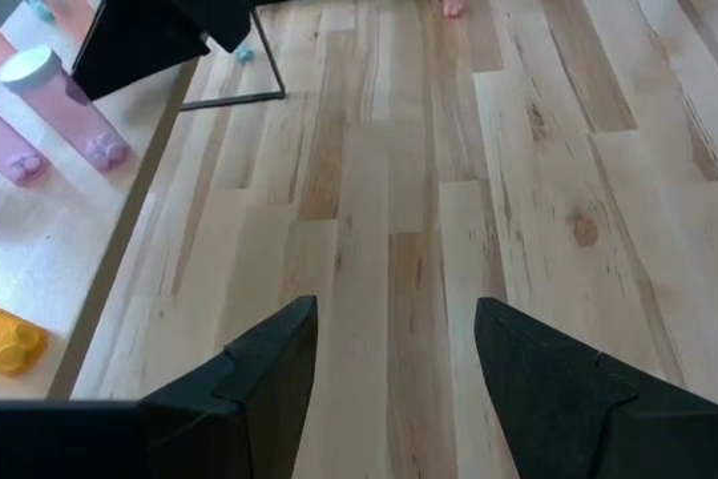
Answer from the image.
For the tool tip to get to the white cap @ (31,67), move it 16 centimetres left, 6 centimetres up and 11 centimetres forward.
